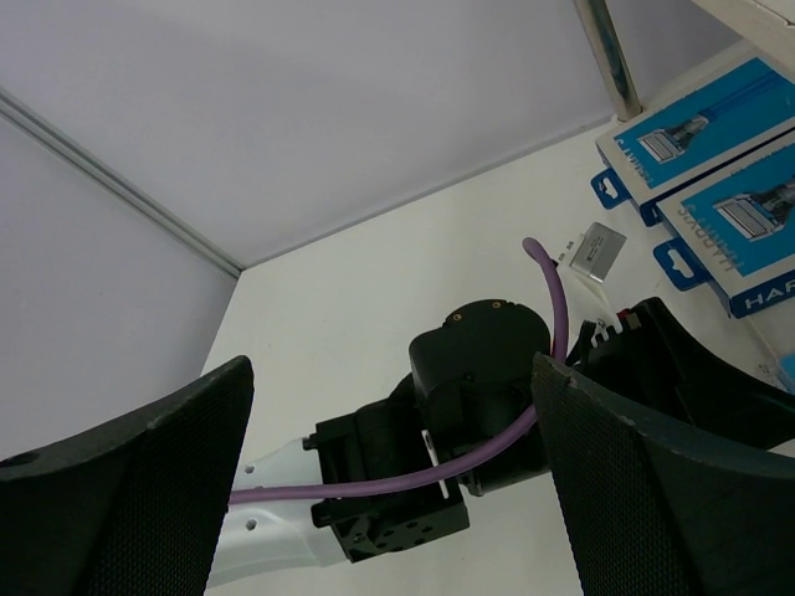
In the approach direction, what's the distance between the fingertips and the blue-and-white box near 733,220 in mm? Answer in a sentence.
It's 202mm.
Align with the blue-and-white box near 733,220: left or right? Answer in a sentence.
The answer is right.
